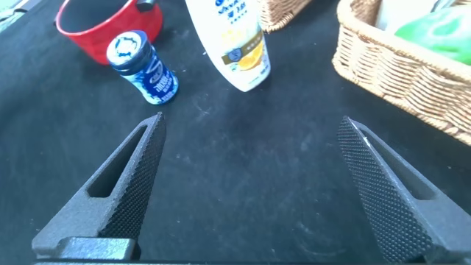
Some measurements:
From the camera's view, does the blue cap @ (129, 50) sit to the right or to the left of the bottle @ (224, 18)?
left
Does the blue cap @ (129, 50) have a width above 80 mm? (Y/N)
N
